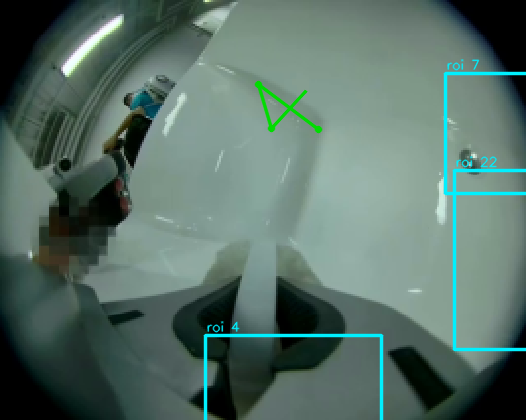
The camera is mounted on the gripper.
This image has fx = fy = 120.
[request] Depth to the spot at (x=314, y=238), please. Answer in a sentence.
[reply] The range from the camera to the spot at (x=314, y=238) is 30.6 centimeters.
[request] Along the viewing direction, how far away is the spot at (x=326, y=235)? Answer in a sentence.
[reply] Measured from the camera, the spot at (x=326, y=235) is 28.8 centimeters away.
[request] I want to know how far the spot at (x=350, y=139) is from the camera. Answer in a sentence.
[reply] From where the picture was taken, the spot at (x=350, y=139) is about 27.7 centimeters away.
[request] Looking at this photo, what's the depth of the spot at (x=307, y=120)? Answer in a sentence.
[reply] Looking through the camera, the spot at (x=307, y=120) is about 34.4 centimeters away.
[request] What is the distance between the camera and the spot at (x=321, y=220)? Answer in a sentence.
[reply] The camera sees the spot at (x=321, y=220) at a depth of 30.5 centimeters.
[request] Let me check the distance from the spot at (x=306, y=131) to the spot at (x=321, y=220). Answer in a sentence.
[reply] The distance of the spot at (x=306, y=131) from the spot at (x=321, y=220) is about 29.7 centimeters.
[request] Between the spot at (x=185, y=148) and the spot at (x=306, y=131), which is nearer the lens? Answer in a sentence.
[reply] Depth-wise, of the spot at (x=306, y=131) and the spot at (x=185, y=148), the nearer is the spot at (x=185, y=148).
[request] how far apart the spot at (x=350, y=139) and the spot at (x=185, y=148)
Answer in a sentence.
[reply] The distance from the spot at (x=350, y=139) to the spot at (x=185, y=148) is 46.5 centimeters.
